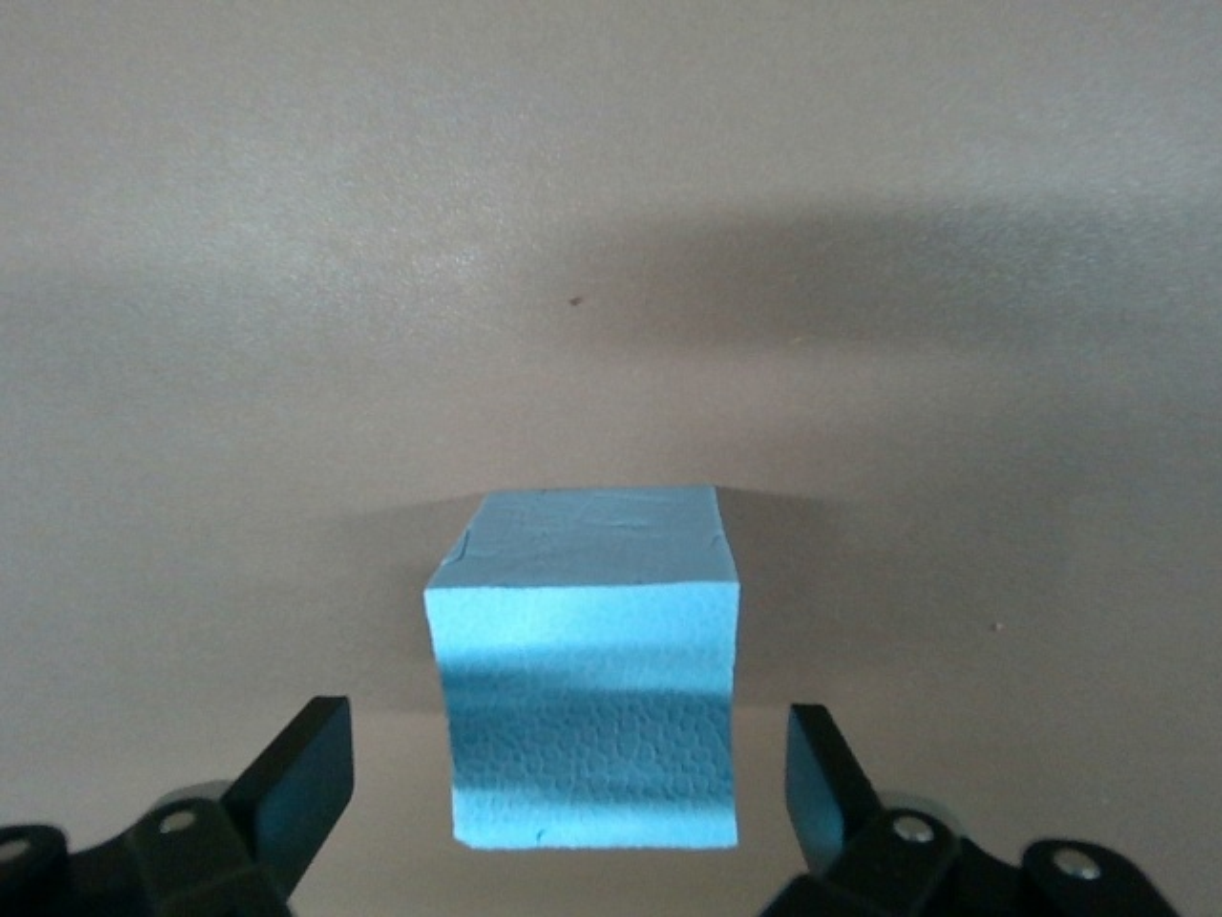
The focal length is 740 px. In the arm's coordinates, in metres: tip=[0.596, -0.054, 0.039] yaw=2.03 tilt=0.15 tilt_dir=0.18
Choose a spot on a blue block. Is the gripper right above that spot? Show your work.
Blue block: pixel (583, 606)
Spot straight below the gripper: (570, 746)
Gap right in the picture ~ 0.007 m
Gap up in the picture ~ 0.045 m
Picture right, in the arm's axes = (cos(yaw), sin(yaw)) = (cos(2.03), sin(2.03)) = (-0.443, 0.896)
Picture up, in the arm's axes = (-sin(yaw), cos(yaw)) = (-0.896, -0.443)
Move = gap right * picture right + gap up * picture up = 0.007 * (-0.443, 0.896) + 0.045 * (-0.896, -0.443) = (-0.043, -0.014) m
Goal = tip + move = (0.596, -0.054) + (-0.043, -0.014) = (0.553, -0.068) m
Length of the move = sqrt((-0.043)**2 + (-0.014)**2) = 0.045 m
Lined up (within 0.02 m)? 0.045 >= 0.02, so no
